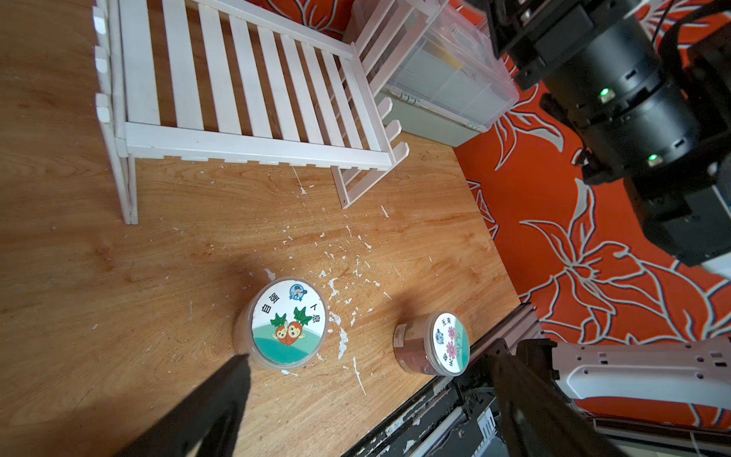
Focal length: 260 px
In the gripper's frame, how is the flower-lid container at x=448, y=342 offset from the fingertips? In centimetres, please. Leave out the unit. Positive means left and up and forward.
-11.5, -22.9, 19.7

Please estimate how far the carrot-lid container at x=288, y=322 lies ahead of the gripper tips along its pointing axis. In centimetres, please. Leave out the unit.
12.5

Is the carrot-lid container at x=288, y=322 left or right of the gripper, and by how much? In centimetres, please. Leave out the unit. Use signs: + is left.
8.2

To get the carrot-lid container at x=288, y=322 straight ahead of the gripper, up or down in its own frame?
down

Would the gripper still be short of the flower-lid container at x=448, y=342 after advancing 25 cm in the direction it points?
no

